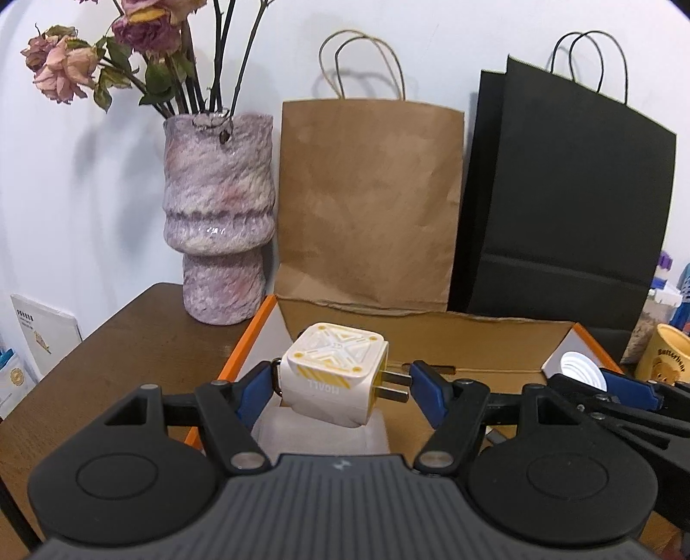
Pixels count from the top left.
[request] What's the camera's distance to the open cardboard box @ (431, 340)?
[reply] 30.8 cm
[request] Camera-to-black paper bag @ (565, 194) range?
[reply] 25.2 cm
[request] Tell me the distance from the viewpoint to the surface at (199, 215).
[reply] 29.2 cm
[request] Which has more distance from the camera: the brown paper bag @ (367, 202) or the surface at (183, 129)?
[reply] the brown paper bag @ (367, 202)
[request] How far from the brown paper bag @ (367, 202) is the marbled vase @ (217, 216)?
[reply] 15.4 cm
[request] Calculate the distance from the surface at (529, 237) to the open cardboard box @ (431, 340).
[reply] 14.2 cm
[request] The surface at (529, 237) and the surface at (143, 340): which is further from the camera?
[reply] the surface at (143, 340)
